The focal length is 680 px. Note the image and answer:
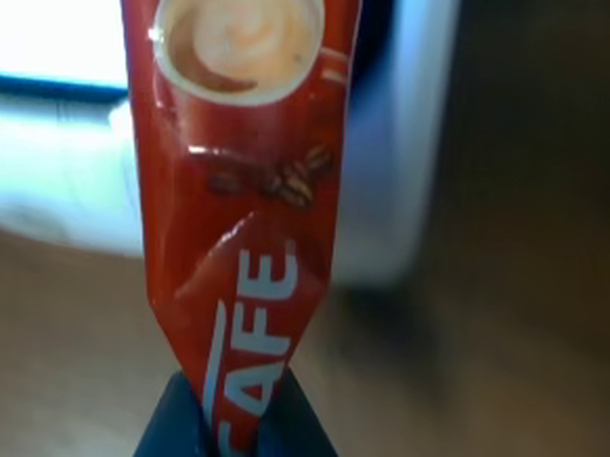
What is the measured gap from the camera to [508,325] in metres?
0.158

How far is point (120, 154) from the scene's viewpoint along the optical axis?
0.310 feet

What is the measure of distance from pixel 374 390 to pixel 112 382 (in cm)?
6.1

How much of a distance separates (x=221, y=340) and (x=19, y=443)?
11.4 cm

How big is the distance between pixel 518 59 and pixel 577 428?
0.267 feet

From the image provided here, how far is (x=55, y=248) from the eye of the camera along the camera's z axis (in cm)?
16.2

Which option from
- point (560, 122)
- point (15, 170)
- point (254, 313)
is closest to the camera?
point (254, 313)

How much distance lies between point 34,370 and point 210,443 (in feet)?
0.334

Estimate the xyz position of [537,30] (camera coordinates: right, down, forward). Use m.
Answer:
(0.051, -0.045, 0.157)

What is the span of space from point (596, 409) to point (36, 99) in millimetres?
132

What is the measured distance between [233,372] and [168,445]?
0.010 m

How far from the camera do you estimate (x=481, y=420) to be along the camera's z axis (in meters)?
0.159

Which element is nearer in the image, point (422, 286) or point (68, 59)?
point (68, 59)

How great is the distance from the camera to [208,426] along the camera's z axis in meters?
0.077

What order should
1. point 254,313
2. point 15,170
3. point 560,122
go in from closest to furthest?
point 254,313
point 15,170
point 560,122

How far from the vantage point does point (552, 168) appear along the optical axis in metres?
0.157

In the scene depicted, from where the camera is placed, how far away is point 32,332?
163mm

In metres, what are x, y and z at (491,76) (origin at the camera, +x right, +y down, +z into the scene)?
(0.041, -0.034, 0.157)

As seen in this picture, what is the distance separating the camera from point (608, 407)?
15.7cm

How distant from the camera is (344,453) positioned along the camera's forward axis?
0.160 meters

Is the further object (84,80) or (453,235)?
(453,235)

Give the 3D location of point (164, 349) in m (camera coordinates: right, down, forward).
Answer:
(-0.034, 0.028, 0.161)
